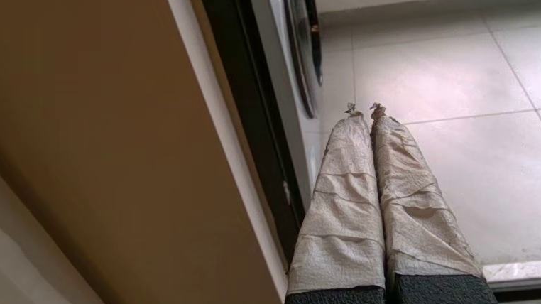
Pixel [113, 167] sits 49.0 cm from the camera.
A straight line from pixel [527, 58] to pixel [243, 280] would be 153.0 cm long.
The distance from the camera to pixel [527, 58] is 164.8 cm.
